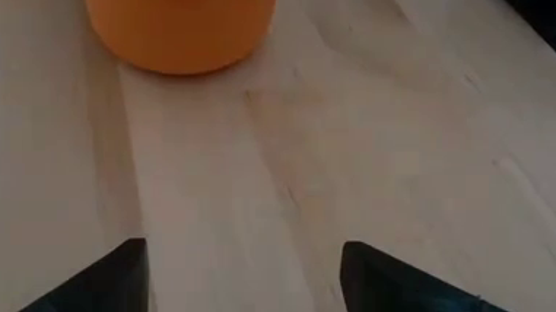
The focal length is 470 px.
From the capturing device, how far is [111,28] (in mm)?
176

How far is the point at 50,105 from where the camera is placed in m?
0.173

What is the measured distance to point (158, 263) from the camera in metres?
0.139

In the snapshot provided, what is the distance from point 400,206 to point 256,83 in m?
0.075

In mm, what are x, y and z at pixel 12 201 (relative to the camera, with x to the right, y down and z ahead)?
(-87, 15, 144)

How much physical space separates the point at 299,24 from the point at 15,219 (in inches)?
5.90

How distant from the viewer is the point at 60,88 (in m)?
0.179

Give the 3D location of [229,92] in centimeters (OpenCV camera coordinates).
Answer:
(-2.0, -2.5, 19.1)

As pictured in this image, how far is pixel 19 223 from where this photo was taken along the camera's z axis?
13.9 centimetres

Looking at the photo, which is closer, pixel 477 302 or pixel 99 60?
pixel 477 302

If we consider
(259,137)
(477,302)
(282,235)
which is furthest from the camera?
(259,137)

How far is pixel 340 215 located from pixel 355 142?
0.112 feet

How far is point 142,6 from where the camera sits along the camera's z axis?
0.161m

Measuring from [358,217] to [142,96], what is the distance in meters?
0.094

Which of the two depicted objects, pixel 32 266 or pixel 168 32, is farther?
pixel 168 32

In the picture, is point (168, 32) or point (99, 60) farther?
point (99, 60)

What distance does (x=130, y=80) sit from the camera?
0.187 meters

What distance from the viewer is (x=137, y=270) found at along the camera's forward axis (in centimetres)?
8.9

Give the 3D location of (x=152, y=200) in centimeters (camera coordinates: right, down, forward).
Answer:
(-4.2, 1.5, 15.3)

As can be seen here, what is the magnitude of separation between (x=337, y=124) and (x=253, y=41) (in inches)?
1.83

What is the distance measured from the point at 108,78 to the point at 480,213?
0.147 metres

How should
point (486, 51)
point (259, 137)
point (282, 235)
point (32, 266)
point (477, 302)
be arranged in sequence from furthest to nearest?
1. point (486, 51)
2. point (259, 137)
3. point (282, 235)
4. point (32, 266)
5. point (477, 302)

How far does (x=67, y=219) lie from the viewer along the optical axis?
0.143 meters
